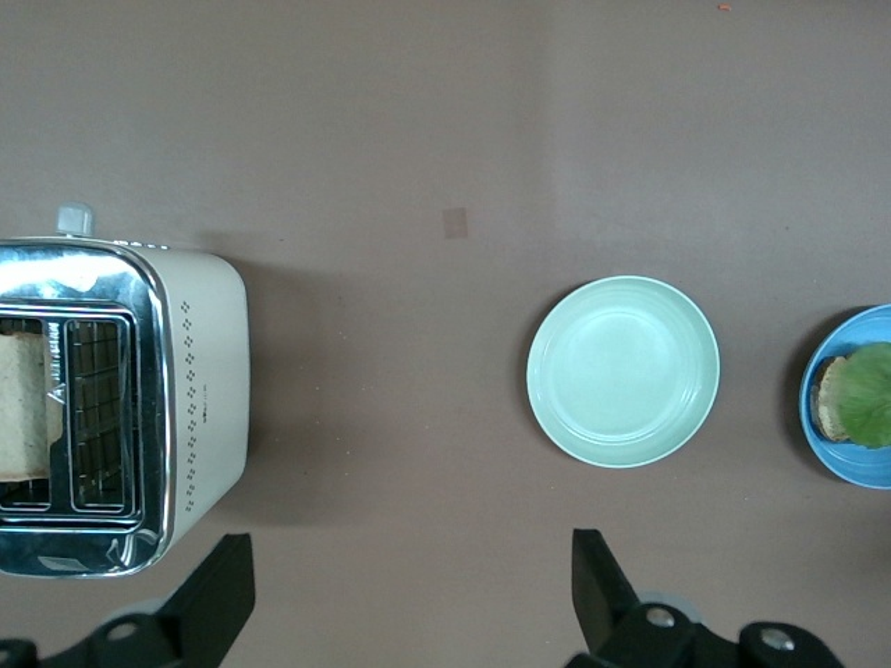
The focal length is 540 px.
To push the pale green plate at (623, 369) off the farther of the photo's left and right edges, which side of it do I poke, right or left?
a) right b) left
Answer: a
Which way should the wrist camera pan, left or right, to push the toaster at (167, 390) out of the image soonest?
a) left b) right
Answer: b
